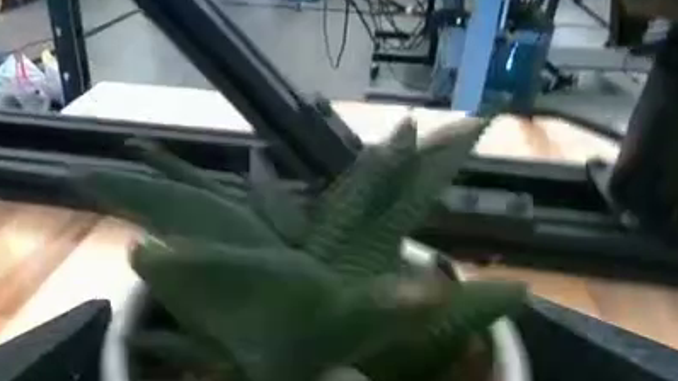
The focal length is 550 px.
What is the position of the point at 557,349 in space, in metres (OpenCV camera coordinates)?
(0.034, 0.025, 0.092)

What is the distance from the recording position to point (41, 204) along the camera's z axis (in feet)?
0.893

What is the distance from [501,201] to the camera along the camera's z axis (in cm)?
26.6

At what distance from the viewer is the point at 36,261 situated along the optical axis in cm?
23.0

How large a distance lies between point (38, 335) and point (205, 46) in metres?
0.173

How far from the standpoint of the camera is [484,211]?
0.845ft

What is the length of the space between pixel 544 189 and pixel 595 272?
1.95 inches

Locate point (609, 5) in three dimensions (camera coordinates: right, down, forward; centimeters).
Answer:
(11.0, -7.5, 25.1)

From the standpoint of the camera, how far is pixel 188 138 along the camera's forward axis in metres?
0.305

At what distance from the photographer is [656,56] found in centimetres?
24.2

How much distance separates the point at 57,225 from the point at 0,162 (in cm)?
5.2

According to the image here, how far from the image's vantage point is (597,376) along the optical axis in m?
0.083

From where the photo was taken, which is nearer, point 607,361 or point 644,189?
point 607,361

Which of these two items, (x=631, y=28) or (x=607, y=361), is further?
(x=631, y=28)

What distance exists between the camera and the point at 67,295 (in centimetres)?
21.2

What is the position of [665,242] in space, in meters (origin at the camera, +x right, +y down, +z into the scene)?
(0.137, 0.023, 0.254)

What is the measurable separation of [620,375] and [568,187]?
8.74 inches

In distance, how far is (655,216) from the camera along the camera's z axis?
251 millimetres

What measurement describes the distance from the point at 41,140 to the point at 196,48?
0.445 feet
